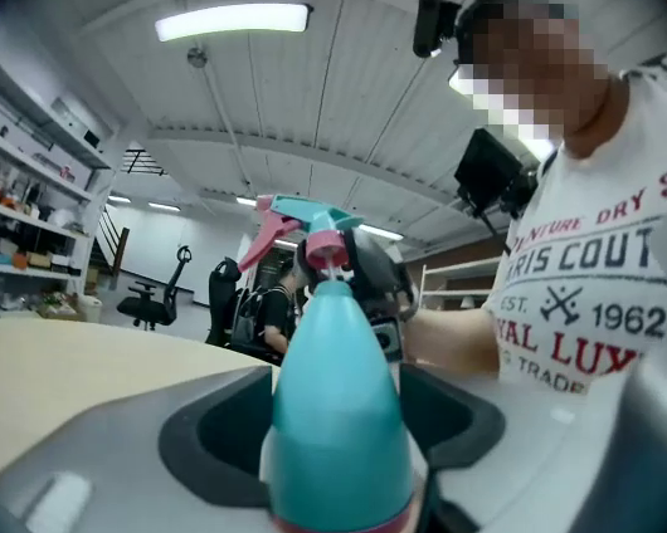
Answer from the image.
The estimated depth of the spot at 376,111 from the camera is 5 ft.
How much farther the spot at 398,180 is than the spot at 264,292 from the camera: 4 ft.
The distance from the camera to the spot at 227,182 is 12 ft.
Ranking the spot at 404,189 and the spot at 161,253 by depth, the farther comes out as the spot at 161,253.
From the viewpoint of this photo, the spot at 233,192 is 13 ft away.
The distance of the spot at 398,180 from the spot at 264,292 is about 8 ft.
